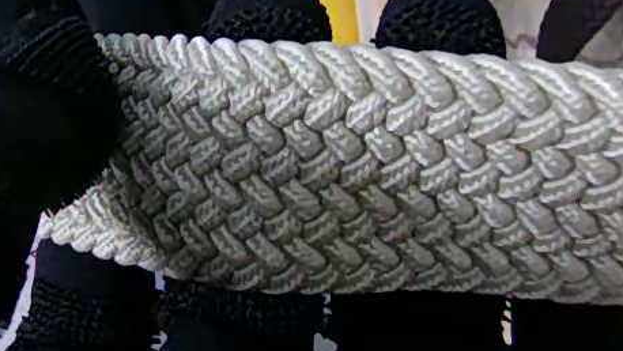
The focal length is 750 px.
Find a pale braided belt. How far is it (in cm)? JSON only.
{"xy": [333, 168], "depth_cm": 9.8}
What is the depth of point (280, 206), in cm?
9.9
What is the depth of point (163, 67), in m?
0.104
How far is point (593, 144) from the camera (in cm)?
9.4
